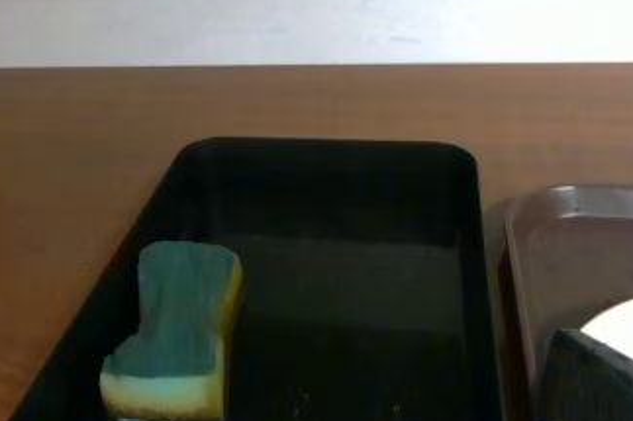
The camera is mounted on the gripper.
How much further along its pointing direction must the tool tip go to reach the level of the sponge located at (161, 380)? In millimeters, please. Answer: Estimated 131 mm.
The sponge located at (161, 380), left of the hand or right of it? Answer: Left, I think.
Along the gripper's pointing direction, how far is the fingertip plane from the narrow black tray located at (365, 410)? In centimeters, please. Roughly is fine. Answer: Estimated 13 cm.
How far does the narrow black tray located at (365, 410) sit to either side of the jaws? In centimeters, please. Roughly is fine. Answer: Estimate: 6 cm to the right.
